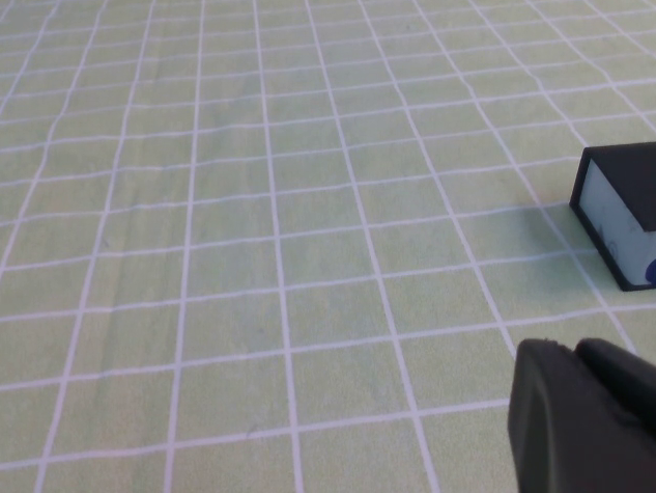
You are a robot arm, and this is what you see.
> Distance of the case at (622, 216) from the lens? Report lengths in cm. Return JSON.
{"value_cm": 29.0}
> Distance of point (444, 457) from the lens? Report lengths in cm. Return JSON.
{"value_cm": 23.8}
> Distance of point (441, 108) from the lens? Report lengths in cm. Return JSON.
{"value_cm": 42.4}
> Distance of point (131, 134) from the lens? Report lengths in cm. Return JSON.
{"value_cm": 41.6}
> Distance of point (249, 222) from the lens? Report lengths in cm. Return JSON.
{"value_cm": 34.5}
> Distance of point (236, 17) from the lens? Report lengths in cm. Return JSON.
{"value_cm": 55.2}
